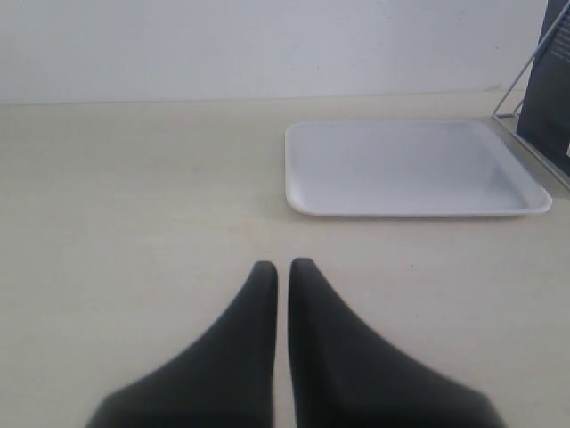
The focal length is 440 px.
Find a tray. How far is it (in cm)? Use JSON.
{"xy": [405, 170], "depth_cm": 50.0}
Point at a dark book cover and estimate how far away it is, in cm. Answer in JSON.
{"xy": [548, 99], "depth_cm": 50.3}
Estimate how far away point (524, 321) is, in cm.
33.1
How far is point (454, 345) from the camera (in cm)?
31.3
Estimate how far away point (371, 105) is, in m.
0.665
